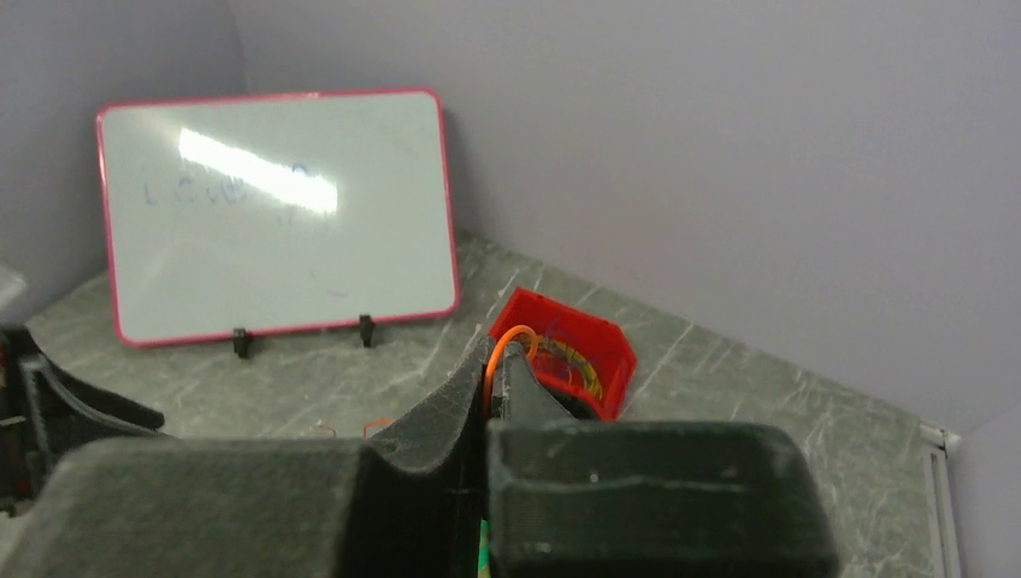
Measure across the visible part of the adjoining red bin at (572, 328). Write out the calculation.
True size ≈ 18.0 cm
Opposite edges: (504, 309), (627, 383)
Size in the image = sqrt((627 - 504)^2 + (383 - 309)^2) = 144 px
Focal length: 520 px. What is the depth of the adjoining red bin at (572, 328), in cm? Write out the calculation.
Depth = focal length * true size / size in the image = 520 * 18.0 / 144 = 65.0 cm
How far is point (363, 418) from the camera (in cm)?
62.1
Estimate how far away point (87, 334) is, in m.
0.651
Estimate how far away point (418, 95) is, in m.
0.683
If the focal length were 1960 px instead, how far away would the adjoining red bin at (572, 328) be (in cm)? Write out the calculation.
Depth = focal length * true size / size in the image = 1960 * 18.0 / 144 = 245.0 cm
